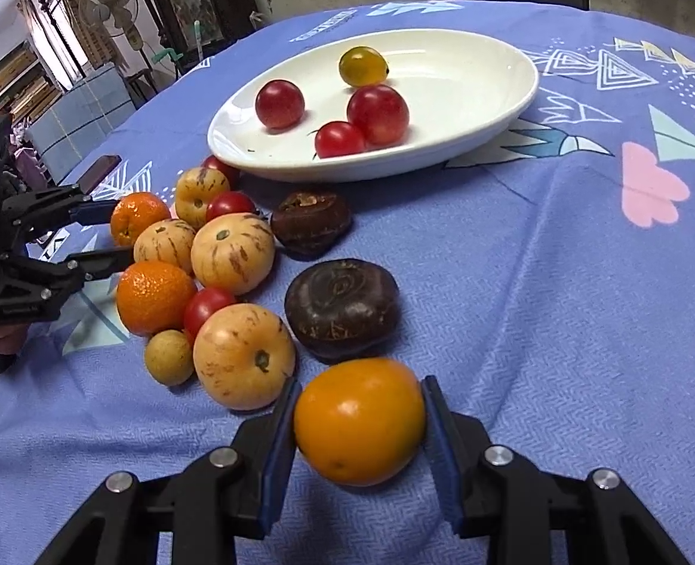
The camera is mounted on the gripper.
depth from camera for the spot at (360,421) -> About 9.0 cm.
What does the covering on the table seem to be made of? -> Woven fabric
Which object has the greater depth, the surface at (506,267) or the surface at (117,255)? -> The surface at (117,255) is the more distant one.
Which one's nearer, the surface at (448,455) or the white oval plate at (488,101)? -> Closer: the surface at (448,455)
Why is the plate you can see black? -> It isn't black; it's white.
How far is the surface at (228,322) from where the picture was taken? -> 13.0 cm.
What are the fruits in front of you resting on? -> Most of them are on a table covered with a blue patterned cloth, and a few are on a plate.
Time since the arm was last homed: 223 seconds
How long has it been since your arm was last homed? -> 223 seconds
